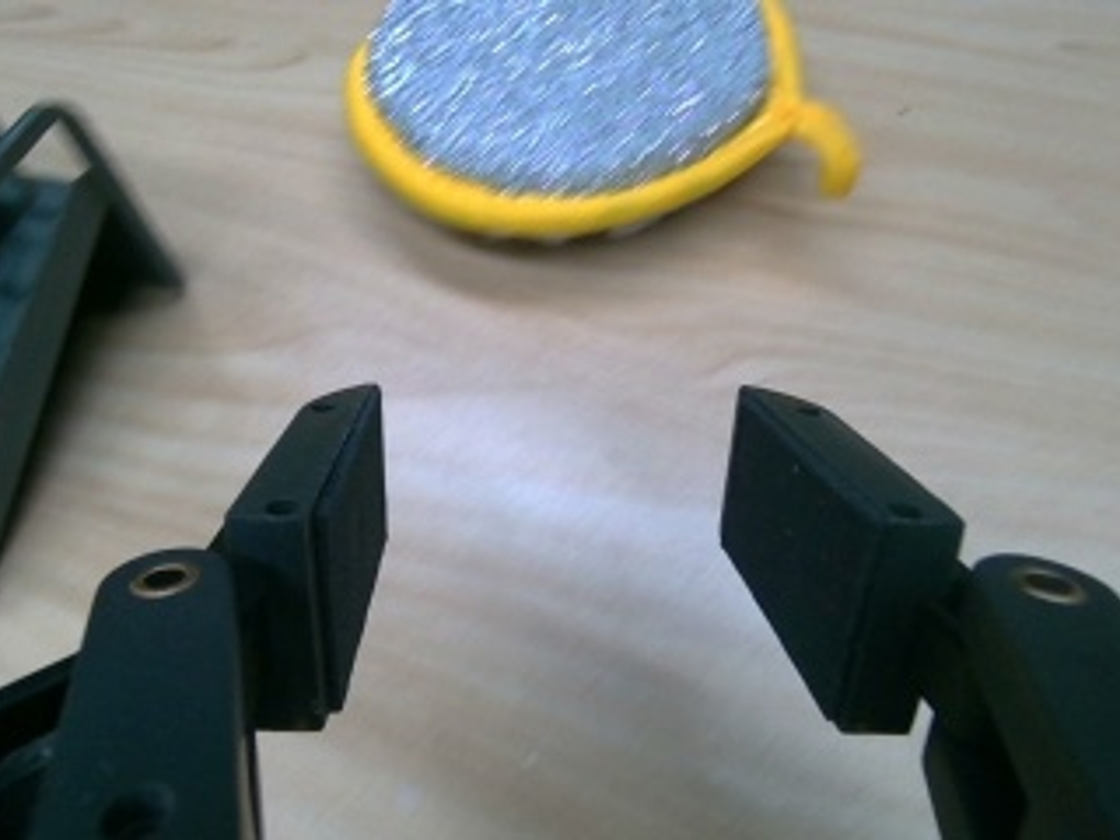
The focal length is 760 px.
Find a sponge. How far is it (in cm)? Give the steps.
Location: (554, 117)
Edges: (351, 119), (841, 119)
Span in pixels = 841 − 351 = 490 px
Real span ≈ 11.7 cm
Distance = focal length × real span / span in pixels = 760 × 11.7 / 490 = 18.1 cm
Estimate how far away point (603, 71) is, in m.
0.184
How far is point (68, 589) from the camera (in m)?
0.163
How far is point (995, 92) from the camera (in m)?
0.206
